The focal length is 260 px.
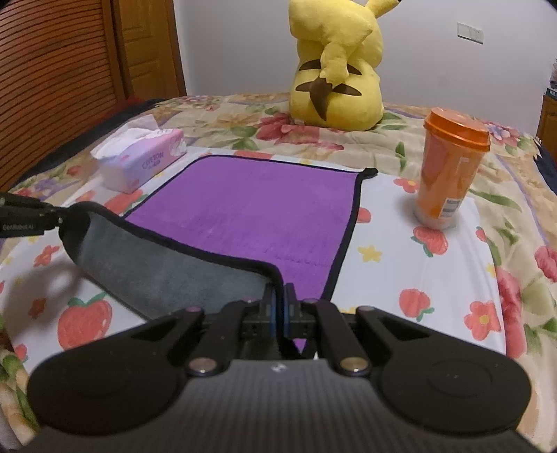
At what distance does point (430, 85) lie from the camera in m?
1.16

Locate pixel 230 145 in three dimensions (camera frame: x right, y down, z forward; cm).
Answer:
(-11.1, -18.9, 55.3)

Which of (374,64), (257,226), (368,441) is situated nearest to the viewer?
(368,441)

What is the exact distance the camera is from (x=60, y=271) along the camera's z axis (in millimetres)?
247

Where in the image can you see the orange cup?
(448, 167)

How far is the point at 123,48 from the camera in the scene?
663 millimetres

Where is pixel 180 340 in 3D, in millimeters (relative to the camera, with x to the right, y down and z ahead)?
(-29, 33, 67)

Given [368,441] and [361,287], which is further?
[361,287]

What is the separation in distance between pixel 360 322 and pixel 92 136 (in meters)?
0.89

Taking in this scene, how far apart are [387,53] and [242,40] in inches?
36.68

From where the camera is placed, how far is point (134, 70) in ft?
4.04

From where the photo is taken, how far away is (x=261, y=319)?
9.2 centimetres

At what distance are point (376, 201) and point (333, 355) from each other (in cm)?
29.9

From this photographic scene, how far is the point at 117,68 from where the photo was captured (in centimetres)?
69.6

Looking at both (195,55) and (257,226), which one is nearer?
(257,226)

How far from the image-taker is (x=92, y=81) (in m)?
0.63

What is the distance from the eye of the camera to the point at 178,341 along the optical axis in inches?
2.60

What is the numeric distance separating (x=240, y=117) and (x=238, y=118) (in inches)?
0.65
